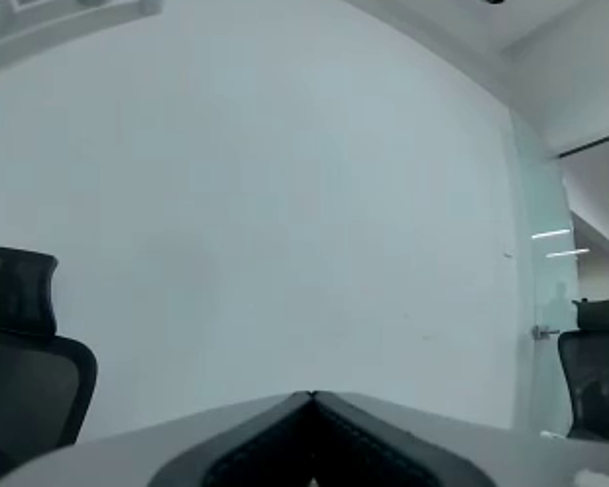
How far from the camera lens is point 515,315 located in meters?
1.36

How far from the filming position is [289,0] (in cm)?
108.9

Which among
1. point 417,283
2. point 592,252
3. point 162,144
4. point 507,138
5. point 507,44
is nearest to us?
point 162,144

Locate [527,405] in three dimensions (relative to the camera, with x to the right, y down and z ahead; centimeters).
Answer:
(128.5, 93.6, 132.2)

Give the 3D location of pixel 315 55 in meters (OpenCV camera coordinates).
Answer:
(0.039, -0.754, 1.078)

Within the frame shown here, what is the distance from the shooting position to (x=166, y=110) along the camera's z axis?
808mm

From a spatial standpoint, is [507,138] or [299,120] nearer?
[299,120]

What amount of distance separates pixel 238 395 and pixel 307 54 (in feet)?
4.02

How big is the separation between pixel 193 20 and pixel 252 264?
2.937ft

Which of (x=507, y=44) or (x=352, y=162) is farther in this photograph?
(x=507, y=44)

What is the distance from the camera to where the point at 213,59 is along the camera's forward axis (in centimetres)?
89.7

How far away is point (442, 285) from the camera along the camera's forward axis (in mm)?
1146

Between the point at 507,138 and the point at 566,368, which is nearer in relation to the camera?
the point at 566,368

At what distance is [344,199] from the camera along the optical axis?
3.319 ft

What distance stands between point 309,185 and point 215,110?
38.3cm

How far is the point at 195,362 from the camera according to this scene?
0.72 metres

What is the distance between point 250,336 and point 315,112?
791 mm

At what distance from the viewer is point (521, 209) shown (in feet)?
5.07

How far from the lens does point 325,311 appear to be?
90.7cm

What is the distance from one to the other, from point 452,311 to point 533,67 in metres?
2.68

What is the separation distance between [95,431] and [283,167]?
0.92 metres

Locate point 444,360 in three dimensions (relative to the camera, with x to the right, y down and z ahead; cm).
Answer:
(57.4, 47.9, 108.9)

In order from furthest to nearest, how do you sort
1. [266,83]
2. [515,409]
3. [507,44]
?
[507,44], [515,409], [266,83]
